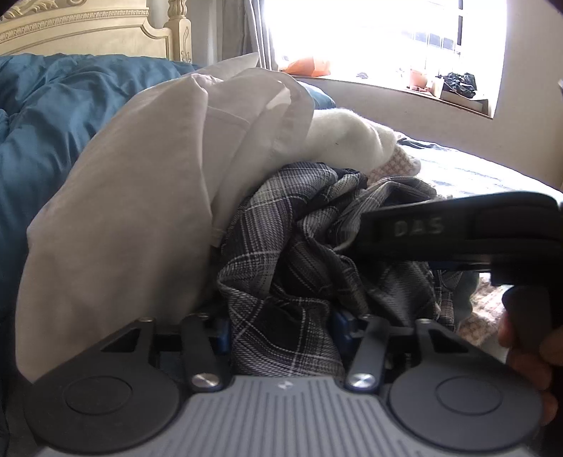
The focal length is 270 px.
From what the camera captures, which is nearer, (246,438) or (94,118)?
(246,438)

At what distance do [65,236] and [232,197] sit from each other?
10.7 cm

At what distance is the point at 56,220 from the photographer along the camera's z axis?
0.121 metres

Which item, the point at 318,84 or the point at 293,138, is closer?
the point at 293,138

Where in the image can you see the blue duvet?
(51, 158)

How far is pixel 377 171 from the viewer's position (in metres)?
0.320

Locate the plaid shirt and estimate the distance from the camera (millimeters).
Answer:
(282, 268), 137 millimeters

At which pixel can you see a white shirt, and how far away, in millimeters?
(122, 211), 126 millimeters

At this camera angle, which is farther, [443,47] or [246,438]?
[443,47]

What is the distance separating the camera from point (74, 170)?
143 millimetres

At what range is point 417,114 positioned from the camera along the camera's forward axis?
1313 mm

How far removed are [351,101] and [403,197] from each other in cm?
145.1

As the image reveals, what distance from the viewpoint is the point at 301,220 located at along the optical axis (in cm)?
14.9

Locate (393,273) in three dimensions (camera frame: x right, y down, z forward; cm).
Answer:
(6.2, 2.4, 13.6)

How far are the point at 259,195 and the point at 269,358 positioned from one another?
8.9 cm

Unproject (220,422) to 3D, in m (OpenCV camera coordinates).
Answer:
(-0.013, 0.041, 0.044)

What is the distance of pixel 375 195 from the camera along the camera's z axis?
0.177m

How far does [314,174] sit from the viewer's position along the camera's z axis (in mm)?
171

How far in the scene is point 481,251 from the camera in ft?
0.256

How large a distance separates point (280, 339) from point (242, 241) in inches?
2.04
